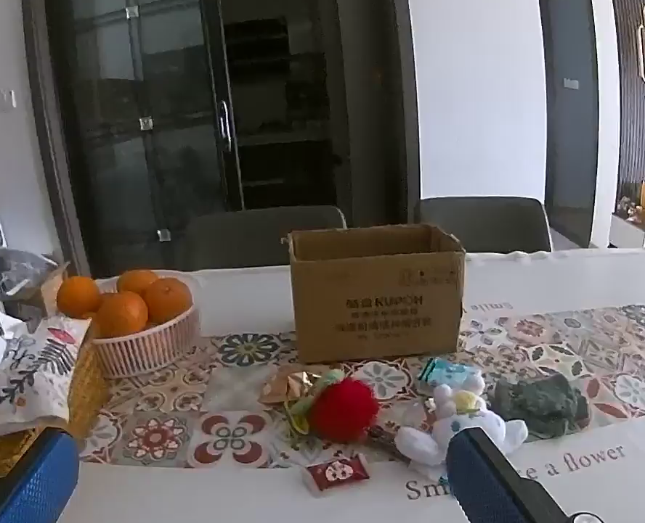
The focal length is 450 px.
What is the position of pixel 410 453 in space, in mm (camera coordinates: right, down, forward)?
(91, 185, 404)

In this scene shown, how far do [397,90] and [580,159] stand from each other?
7.660 ft

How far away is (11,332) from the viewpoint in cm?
39.6

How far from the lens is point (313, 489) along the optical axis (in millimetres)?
401

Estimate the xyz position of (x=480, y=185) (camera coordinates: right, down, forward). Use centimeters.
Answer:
(66.6, -32.6, 177.9)

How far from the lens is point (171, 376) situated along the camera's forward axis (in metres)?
0.594

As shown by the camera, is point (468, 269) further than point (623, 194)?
No

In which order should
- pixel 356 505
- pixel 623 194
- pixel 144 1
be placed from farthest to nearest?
pixel 623 194
pixel 144 1
pixel 356 505

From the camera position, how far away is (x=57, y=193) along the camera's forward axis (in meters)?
1.673

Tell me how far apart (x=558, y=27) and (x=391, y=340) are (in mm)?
3849

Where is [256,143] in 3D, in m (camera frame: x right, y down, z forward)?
(-0.309, -0.582, 2.115)

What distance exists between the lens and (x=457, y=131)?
66.78 inches

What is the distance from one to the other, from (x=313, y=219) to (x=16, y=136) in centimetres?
150.3

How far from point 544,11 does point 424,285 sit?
3934 mm

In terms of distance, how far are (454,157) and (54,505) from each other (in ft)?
5.984

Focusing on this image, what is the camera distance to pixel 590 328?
661mm

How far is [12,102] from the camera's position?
4.953 ft

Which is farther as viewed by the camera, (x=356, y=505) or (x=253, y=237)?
(x=253, y=237)

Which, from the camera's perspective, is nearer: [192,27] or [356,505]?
[356,505]

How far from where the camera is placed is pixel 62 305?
2.079 feet

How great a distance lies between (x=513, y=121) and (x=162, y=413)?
1733 mm

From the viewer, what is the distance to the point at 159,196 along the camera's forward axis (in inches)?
72.32

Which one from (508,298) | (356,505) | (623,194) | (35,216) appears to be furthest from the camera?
(623,194)
